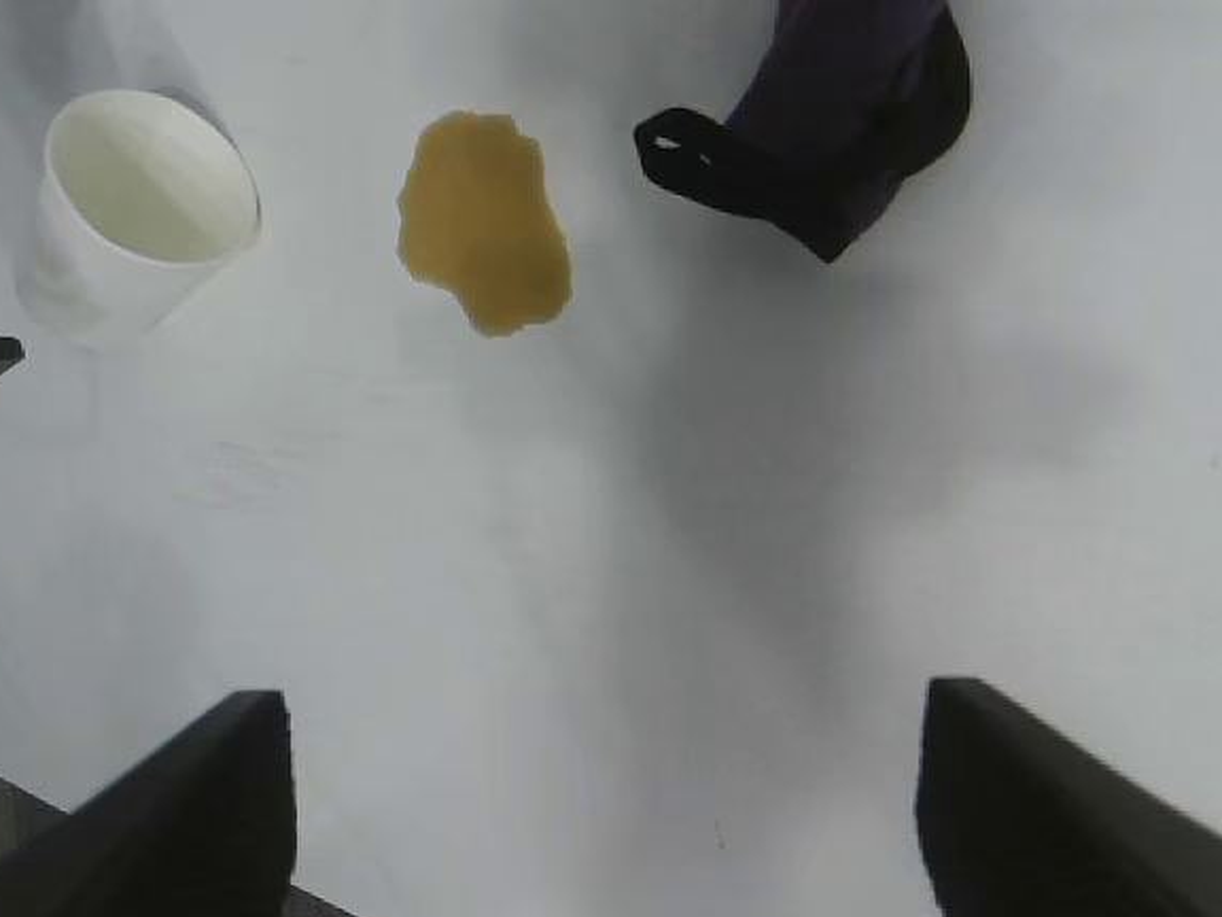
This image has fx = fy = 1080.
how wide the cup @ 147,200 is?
Around 7.5 cm.
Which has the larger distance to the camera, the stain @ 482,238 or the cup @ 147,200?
The cup.
